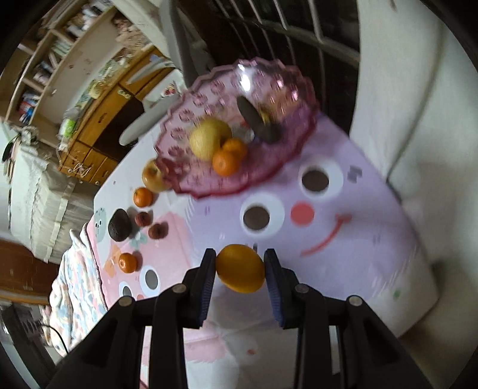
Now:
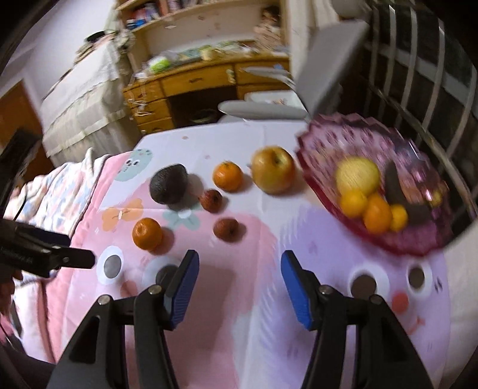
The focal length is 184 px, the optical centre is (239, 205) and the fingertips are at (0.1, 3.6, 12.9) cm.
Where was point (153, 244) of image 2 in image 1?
[133, 266]
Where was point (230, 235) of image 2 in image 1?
[160, 234]
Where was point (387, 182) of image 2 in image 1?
[245, 116]
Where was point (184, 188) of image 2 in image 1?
[129, 221]
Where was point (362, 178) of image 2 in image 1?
[201, 143]
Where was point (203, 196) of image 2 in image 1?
[136, 221]
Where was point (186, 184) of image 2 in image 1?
[129, 218]
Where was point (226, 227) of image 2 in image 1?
[155, 232]
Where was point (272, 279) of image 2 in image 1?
[193, 245]
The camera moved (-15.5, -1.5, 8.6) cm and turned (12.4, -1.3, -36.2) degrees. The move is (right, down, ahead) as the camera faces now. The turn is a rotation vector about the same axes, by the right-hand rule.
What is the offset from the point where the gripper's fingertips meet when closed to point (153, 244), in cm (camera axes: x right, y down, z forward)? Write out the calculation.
Same point in image 1: (133, 266)
Lens distortion: too large to triangulate
Estimated depth ≈ 22.7 cm
Right of the camera ≈ -11.8 cm
Down from the camera ≈ 5.3 cm
Offset = (right, down, depth) - fingertips = (-11.8, 5.3, 22.7) - (0.1, 3.6, 12.9) = (-11.9, 1.7, 9.8) cm
Between the fingers? no
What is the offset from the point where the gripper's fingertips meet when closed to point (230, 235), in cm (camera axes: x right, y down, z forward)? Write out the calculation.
Same point in image 1: (160, 234)
Lens distortion: too large to triangulate
Estimated depth ≈ 22.8 cm
Right of the camera = (x - centre x) * depth / focal length = (230 - 239) * 22.8 / 184 = -1.1 cm
Down from the camera = (y - centre y) * depth / focal length = (235 - 205) * 22.8 / 184 = 3.7 cm
Offset = (right, down, depth) - fingertips = (-1.1, 3.7, 22.8) - (0.1, 3.6, 12.9) = (-1.2, 0.1, 9.9) cm
Between the fingers? no
